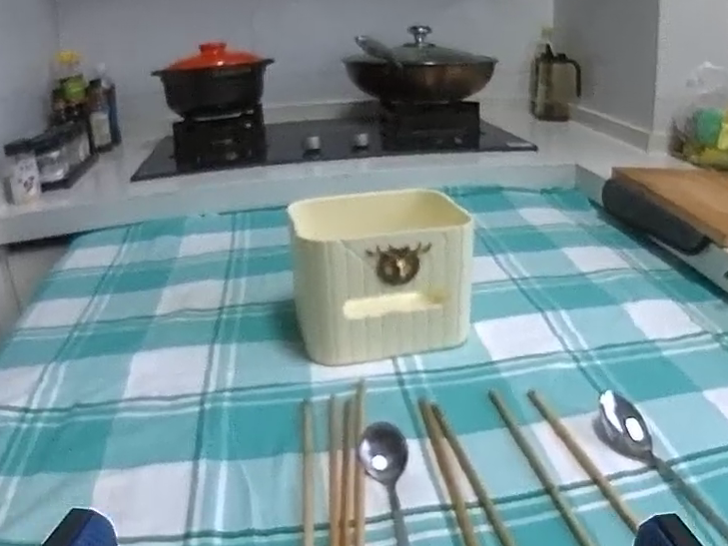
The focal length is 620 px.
In the real world, how wide is the cream utensil holder at (378,261)?
a. 25.4 cm b. 16.0 cm
b
The wooden chopstick at (567,512) and the cream utensil holder at (378,261): distance?
a. 66.4 cm b. 41.7 cm c. 26.2 cm
c
Depth to the wooden chopstick at (567,512), please.
a. 76.3 cm b. 39.2 cm
b
